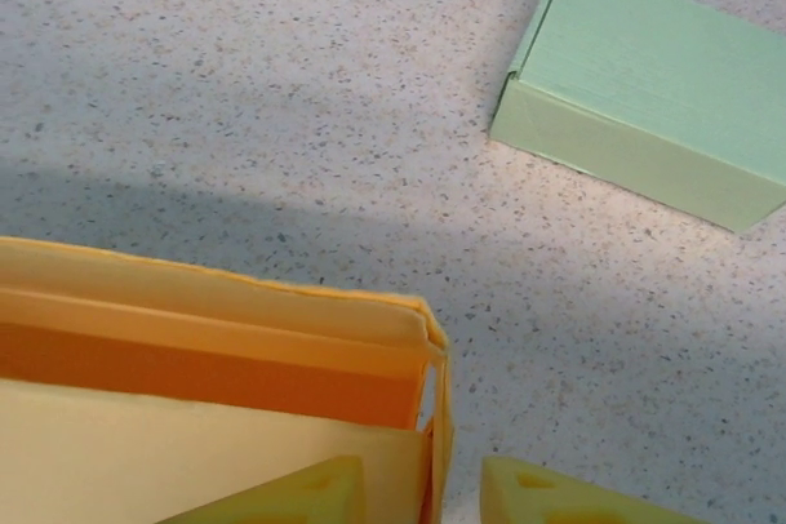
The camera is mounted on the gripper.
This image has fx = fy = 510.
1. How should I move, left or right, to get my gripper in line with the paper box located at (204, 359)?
left
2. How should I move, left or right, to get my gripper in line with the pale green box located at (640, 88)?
right
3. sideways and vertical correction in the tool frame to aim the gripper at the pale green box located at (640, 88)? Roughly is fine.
0.11m to the right and 0.05m up
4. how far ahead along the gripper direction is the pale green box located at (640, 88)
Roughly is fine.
0.20m
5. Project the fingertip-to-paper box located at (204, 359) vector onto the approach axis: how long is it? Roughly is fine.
0.07m
